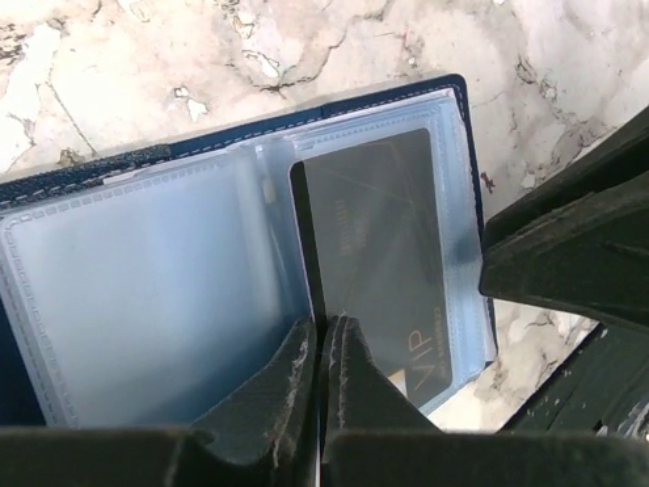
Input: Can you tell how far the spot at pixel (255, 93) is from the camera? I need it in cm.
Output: 14.4 cm
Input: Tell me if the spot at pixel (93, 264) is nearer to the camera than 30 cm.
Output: yes
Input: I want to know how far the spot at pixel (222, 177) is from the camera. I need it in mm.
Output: 136 mm
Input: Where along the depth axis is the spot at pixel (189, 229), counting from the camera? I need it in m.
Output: 0.131 m
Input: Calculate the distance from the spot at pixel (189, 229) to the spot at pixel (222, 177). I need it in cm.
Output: 1.5 cm
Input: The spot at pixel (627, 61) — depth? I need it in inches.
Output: 10.2 in
